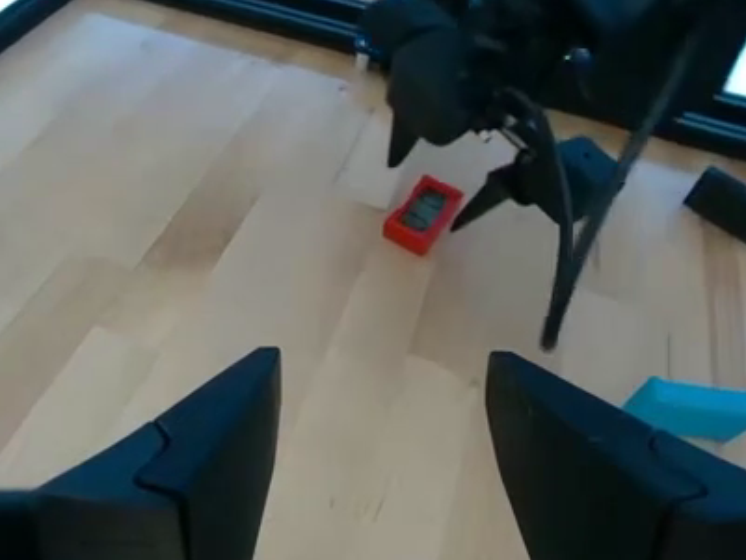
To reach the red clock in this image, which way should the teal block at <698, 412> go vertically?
up
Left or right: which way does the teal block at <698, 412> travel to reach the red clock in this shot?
left
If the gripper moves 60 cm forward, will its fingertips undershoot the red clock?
no
